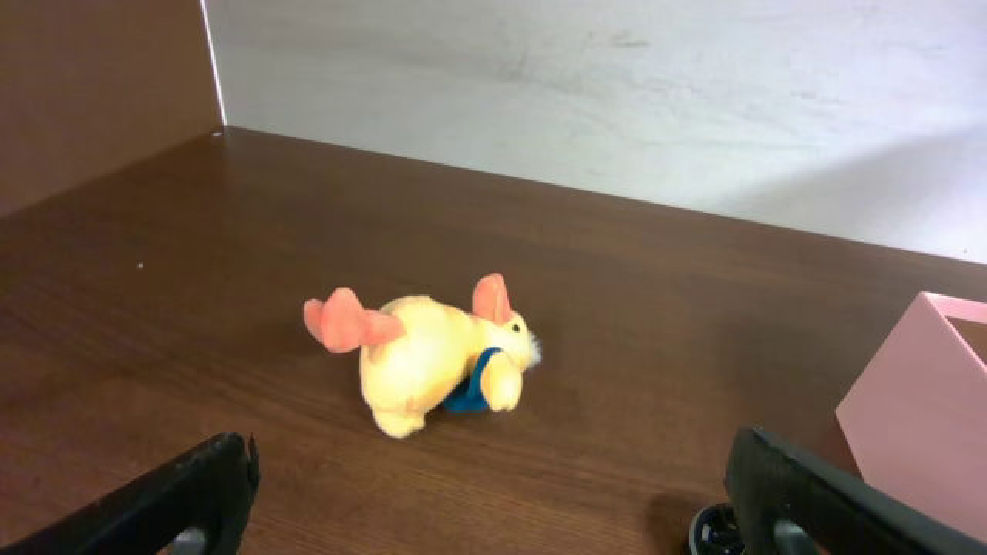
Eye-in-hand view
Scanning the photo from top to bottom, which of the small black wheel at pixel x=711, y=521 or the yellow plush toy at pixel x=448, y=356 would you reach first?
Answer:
the yellow plush toy
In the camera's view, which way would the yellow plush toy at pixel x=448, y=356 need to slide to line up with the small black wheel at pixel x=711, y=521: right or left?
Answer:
right
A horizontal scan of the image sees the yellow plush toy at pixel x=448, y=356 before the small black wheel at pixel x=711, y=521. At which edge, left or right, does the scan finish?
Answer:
right
